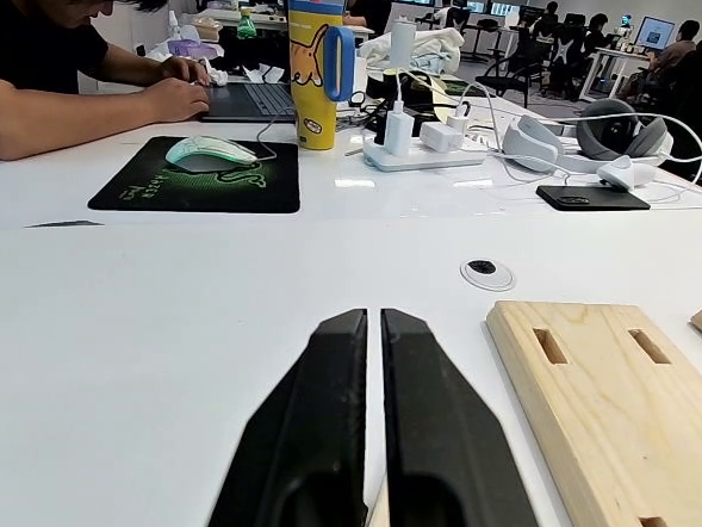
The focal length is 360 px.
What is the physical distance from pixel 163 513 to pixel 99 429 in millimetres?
70

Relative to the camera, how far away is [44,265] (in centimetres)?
33.8

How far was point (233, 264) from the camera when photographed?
0.360 meters

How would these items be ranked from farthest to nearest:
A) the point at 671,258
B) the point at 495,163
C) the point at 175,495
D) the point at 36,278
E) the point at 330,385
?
the point at 495,163
the point at 671,258
the point at 36,278
the point at 175,495
the point at 330,385

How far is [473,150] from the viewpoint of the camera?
66.3cm

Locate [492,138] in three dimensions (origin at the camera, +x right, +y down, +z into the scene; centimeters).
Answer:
(31.2, -27.2, 80.4)

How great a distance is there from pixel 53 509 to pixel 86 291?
0.184 meters

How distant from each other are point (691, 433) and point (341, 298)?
26.1 centimetres

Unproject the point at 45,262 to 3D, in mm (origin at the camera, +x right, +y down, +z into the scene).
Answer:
(-275, 0, 342)

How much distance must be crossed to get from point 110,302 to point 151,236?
10.4 cm

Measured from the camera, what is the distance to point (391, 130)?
0.594 metres

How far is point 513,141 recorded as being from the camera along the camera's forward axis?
0.687 meters

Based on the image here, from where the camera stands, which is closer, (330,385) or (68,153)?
(330,385)

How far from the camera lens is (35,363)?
0.815 feet

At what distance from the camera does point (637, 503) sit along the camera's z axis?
166mm

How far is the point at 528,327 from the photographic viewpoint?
27.2cm

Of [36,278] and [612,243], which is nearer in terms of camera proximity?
[36,278]

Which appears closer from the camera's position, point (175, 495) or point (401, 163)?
point (175, 495)

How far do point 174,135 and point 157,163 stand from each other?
0.136 m

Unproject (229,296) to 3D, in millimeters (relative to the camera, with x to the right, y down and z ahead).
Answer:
(-106, 29, 319)

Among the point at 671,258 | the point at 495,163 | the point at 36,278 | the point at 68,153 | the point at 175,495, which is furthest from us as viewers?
the point at 495,163

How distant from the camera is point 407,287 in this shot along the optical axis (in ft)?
1.133

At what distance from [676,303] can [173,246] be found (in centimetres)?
51.7
